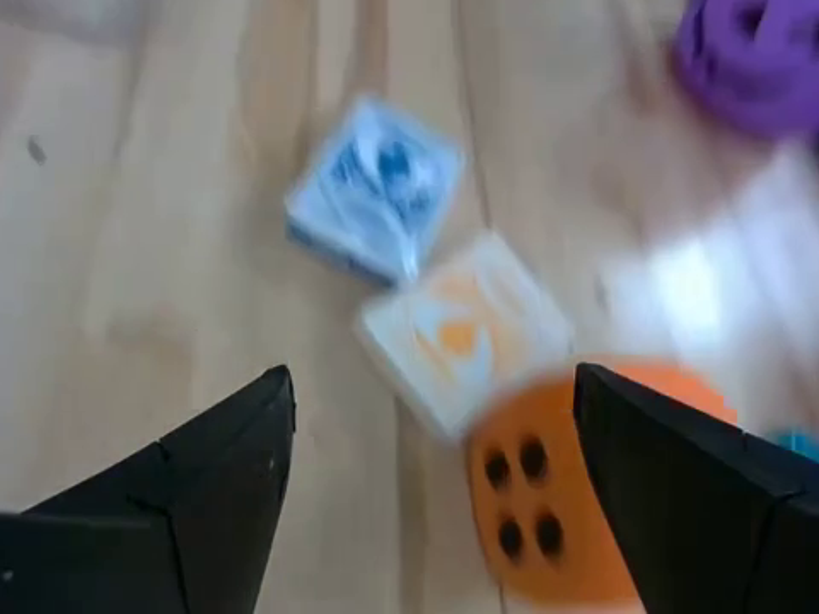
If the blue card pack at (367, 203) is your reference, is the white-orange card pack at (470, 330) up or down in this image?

Down.

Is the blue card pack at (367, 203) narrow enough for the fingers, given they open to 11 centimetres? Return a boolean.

True

